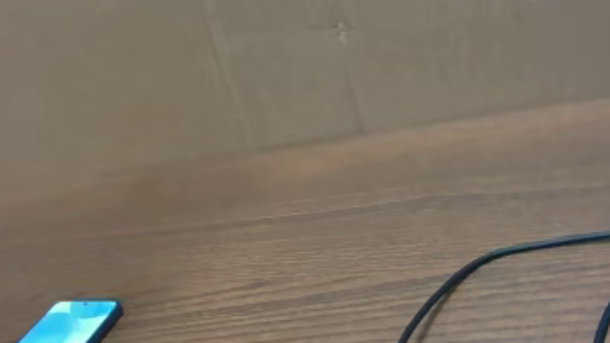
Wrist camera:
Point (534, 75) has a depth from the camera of 572 mm.
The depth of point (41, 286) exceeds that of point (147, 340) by 122 mm.
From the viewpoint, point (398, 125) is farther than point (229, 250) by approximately 126 mm.
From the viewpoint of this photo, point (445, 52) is 587 mm away.
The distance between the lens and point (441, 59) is 591 mm.
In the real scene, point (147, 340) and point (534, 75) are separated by 432 mm, point to point.
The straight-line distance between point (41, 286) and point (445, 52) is 458 mm.
